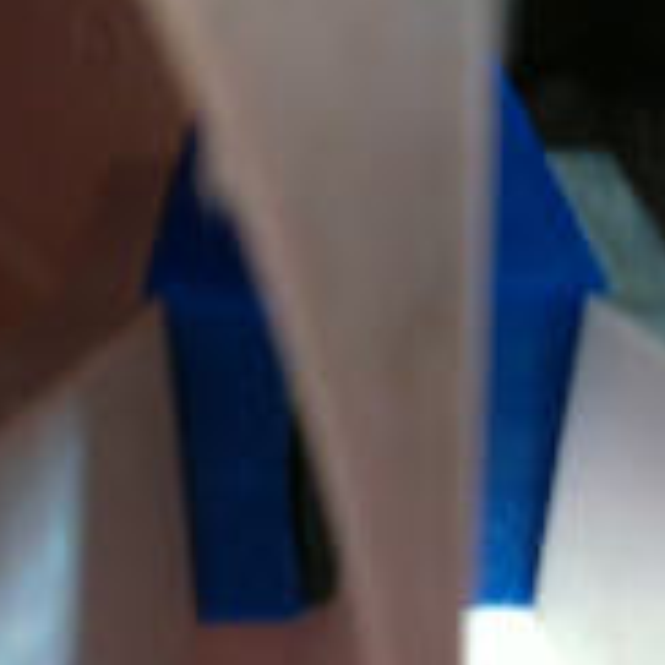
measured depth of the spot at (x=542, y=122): 60 centimetres
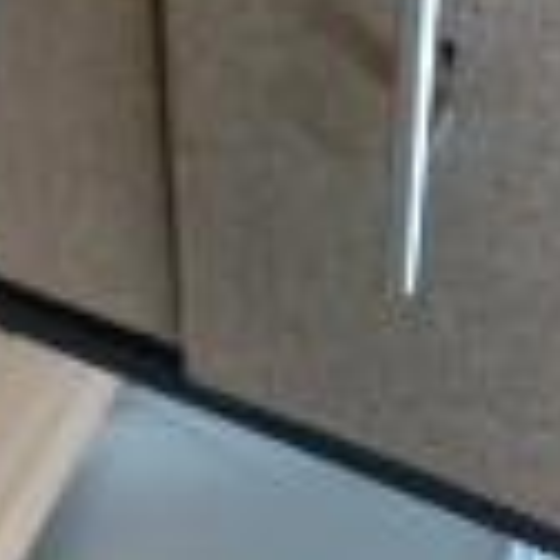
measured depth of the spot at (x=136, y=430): 88 centimetres
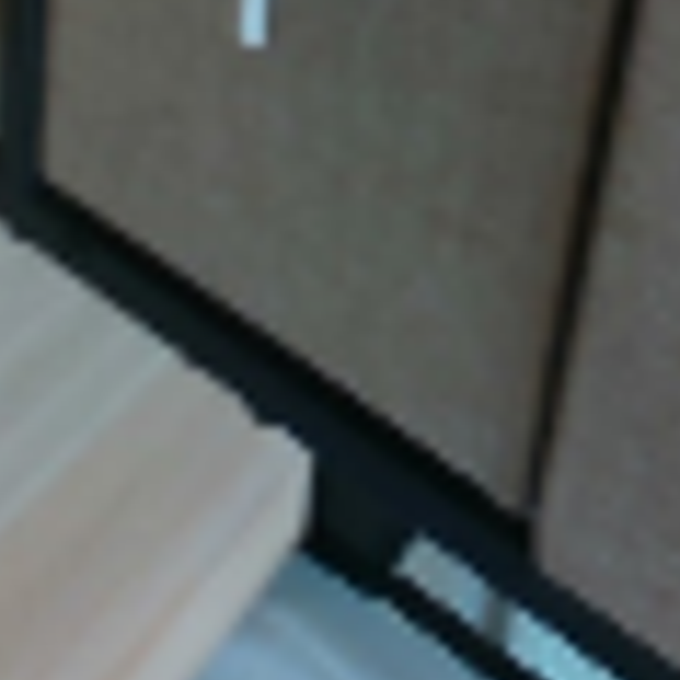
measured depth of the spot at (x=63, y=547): 69 centimetres
